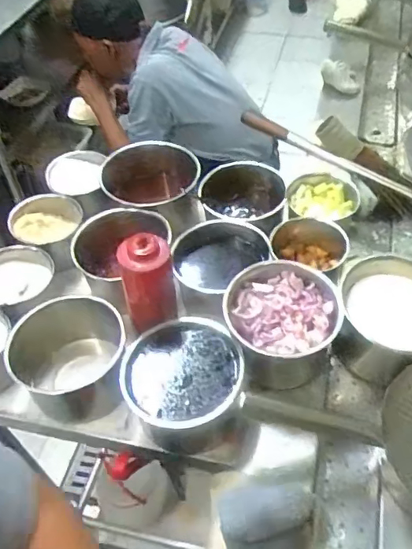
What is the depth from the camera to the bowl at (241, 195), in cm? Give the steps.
Edges: (198, 191), (285, 191)
Real span parallel to the image plane ≈ 16.2 cm
Span in the image = 285 − 198 = 87 px
Focal length ≈ 510 px
Distance from the camera = focal length × real span ÷ span in the image = 510 × 16.2 ÷ 87 = 95.0 cm
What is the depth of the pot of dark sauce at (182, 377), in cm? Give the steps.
Edges: (185, 316), (186, 454)
Real span parallel to the image plane ≈ 18.8 cm
Span in the image = √((186 − 185)² + (454 − 316)²) = 138 px
Distance from the camera = focal length × real span ÷ span in the image = 510 × 18.8 ÷ 138 = 69.5 cm
